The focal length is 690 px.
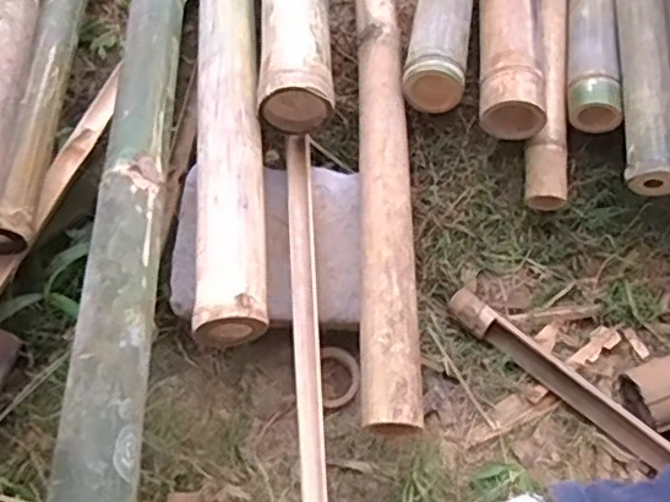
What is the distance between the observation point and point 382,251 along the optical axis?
66.3 centimetres

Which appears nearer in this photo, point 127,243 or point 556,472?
point 127,243

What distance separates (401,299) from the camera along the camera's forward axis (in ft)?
2.111

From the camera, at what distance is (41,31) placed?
2.642 ft

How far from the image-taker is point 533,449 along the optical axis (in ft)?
2.391

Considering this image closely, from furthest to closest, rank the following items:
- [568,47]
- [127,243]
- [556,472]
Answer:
[568,47]
[556,472]
[127,243]

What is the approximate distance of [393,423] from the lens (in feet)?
1.959

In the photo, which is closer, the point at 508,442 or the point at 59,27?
the point at 508,442

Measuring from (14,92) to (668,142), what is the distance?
2.245ft

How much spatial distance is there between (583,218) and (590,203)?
2.1cm

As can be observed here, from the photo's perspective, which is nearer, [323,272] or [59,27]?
[323,272]

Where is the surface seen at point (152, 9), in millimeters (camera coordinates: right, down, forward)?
(-209, -279, 780)

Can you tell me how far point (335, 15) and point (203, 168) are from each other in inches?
13.62

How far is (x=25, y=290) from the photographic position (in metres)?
0.777

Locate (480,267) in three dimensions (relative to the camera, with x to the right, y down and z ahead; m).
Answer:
(0.170, 0.018, 0.795)

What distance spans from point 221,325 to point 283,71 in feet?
0.870

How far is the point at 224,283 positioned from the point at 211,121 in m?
0.185

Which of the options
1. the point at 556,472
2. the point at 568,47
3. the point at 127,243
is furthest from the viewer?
the point at 568,47

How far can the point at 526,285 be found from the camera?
78.7cm

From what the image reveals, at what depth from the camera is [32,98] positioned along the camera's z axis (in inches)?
30.25

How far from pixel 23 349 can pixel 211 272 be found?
0.271m

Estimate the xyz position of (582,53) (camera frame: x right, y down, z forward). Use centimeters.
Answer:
(28.9, -23.0, 76.0)

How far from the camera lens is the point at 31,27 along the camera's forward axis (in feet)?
2.570
